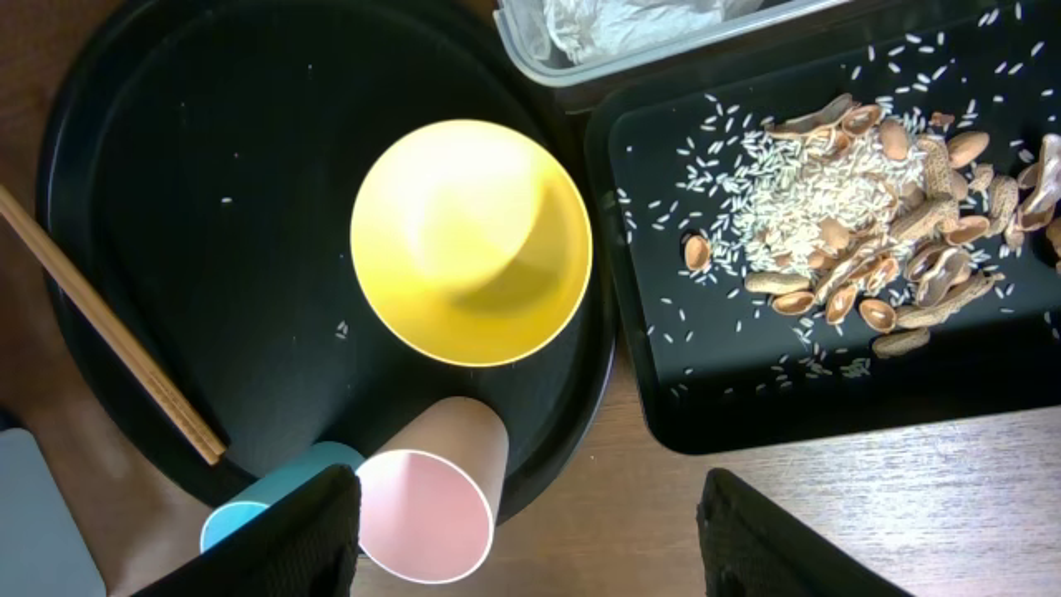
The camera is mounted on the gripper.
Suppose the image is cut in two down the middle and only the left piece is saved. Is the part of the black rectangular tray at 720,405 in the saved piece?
No
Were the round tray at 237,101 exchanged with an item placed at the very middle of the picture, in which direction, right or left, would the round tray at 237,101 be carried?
Right
